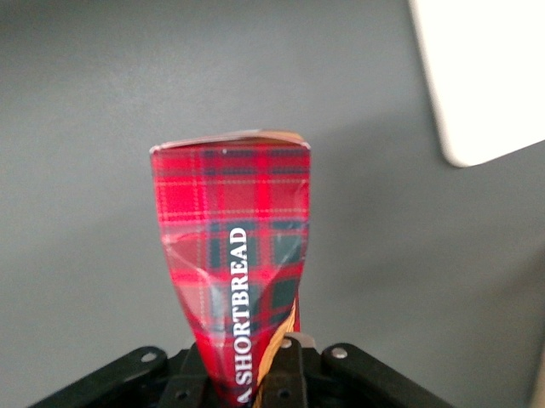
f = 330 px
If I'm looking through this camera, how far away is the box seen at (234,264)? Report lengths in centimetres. 8.7 cm
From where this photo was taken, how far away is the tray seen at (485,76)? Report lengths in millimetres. 396 mm
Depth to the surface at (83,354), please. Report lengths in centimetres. 48.6 cm
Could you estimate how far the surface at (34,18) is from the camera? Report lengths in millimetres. 363 mm
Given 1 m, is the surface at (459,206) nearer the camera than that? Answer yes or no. Yes
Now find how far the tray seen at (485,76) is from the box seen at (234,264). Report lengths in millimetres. 443 mm
